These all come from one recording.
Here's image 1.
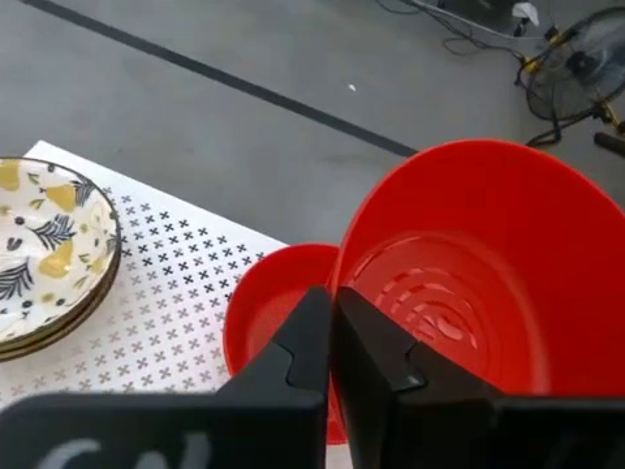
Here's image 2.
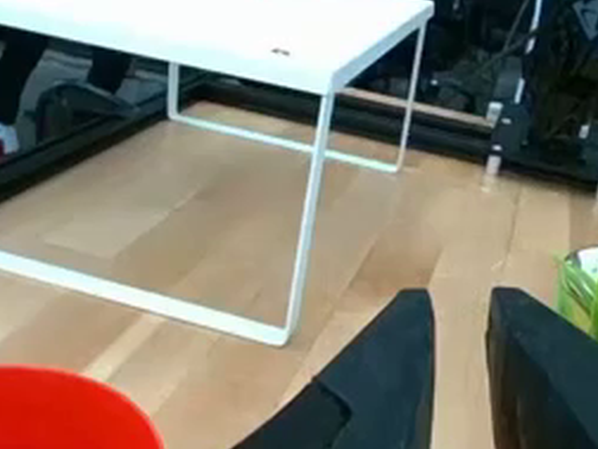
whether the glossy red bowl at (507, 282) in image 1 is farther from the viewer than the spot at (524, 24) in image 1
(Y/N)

N

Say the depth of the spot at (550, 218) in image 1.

0.16 m

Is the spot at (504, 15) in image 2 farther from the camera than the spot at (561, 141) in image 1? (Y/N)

N

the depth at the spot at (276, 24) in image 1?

2.32 m

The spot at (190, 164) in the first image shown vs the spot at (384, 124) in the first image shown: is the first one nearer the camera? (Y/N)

Y

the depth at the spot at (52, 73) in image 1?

1.80 m

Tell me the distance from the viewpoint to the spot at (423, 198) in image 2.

0.65 m

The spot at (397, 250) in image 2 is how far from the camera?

0.55 m

